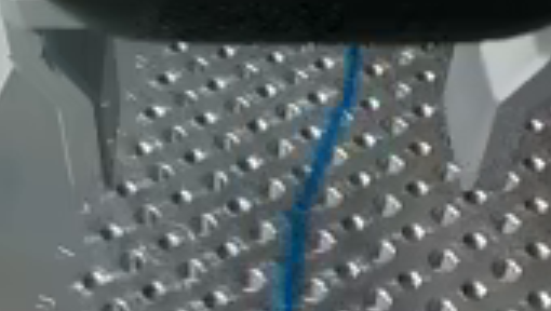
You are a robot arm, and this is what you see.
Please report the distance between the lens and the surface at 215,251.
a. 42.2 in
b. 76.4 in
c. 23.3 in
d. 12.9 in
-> d
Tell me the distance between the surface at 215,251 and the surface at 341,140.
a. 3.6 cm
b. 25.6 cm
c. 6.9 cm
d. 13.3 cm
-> c
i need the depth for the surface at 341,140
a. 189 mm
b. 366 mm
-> b
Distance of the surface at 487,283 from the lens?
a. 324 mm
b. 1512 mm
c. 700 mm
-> a
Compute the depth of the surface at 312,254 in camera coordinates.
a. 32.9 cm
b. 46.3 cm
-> a
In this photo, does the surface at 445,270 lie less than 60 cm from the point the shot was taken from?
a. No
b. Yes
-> b
